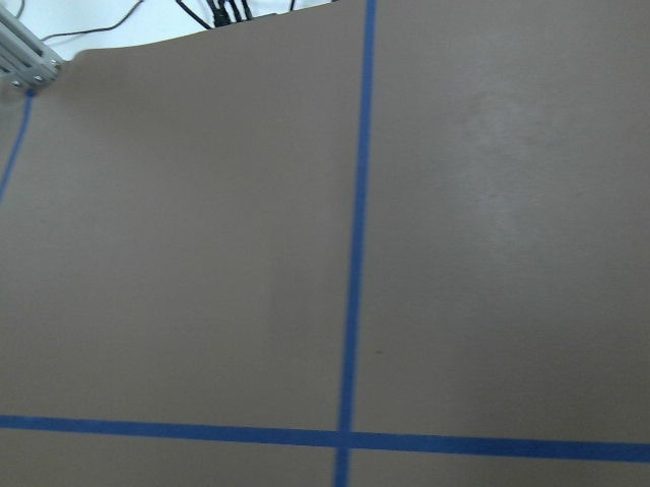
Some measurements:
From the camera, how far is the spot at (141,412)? 14.3 inches.
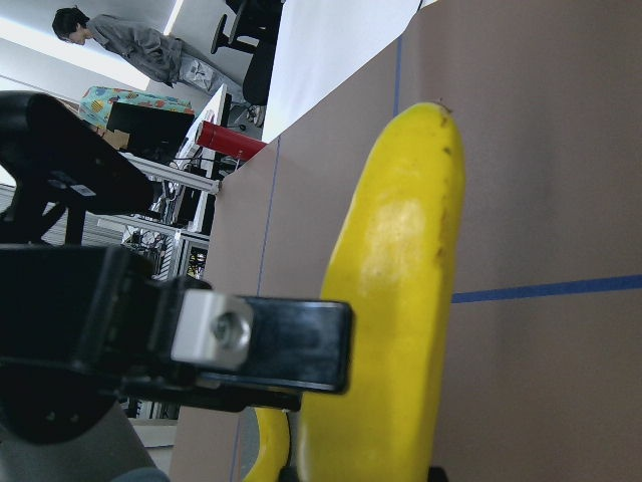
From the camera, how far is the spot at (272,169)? 39.7 inches.
